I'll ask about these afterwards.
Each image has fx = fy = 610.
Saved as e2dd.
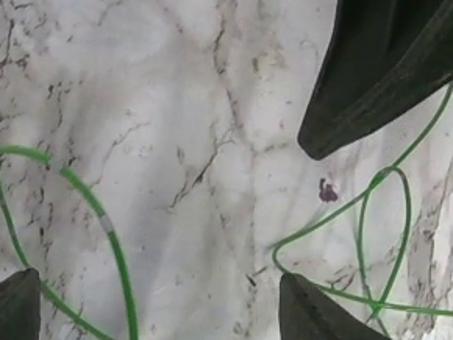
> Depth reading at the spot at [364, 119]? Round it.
13 cm
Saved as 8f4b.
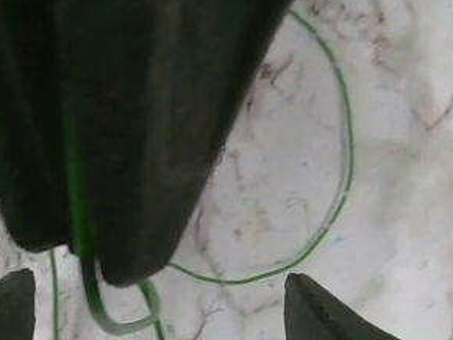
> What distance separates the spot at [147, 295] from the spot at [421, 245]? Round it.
11 cm
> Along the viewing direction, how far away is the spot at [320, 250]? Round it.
24 cm
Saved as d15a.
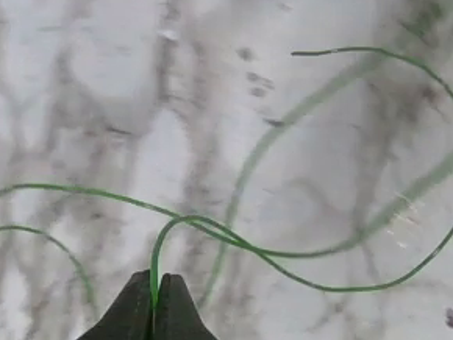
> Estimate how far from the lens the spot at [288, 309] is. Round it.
28 cm
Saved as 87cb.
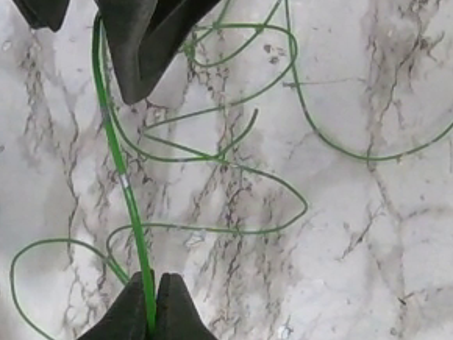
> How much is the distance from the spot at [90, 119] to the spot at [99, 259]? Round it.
8 cm
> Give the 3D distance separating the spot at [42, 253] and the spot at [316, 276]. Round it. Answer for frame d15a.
13 cm
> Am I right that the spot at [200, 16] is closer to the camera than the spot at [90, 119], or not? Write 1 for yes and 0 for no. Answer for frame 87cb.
1
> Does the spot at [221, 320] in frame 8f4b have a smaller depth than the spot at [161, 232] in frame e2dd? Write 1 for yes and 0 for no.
0
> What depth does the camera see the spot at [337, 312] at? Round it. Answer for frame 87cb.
33 cm
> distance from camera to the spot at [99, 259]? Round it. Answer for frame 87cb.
34 cm
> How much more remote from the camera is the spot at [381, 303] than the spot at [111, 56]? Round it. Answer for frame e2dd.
5 cm
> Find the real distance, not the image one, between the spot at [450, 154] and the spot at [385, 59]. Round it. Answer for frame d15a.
5 cm
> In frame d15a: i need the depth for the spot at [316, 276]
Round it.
28 cm
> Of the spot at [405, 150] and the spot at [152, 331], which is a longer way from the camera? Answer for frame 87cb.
The spot at [405, 150]
